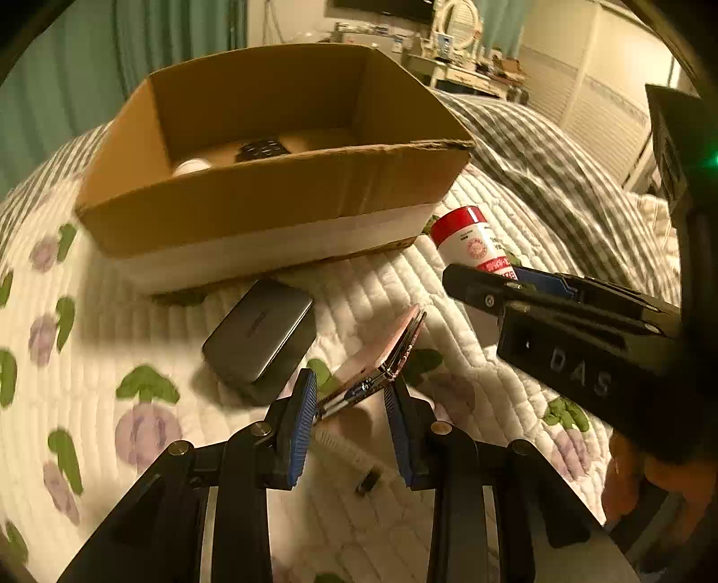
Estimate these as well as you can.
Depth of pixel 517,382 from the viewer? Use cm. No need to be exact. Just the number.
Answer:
17
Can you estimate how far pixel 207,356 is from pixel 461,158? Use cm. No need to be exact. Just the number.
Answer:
18
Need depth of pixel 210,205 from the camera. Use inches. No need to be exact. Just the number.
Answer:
4
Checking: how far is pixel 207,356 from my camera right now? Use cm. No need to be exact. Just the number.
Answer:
13
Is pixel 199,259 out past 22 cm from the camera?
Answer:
No.
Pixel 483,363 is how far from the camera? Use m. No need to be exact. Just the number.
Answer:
0.18
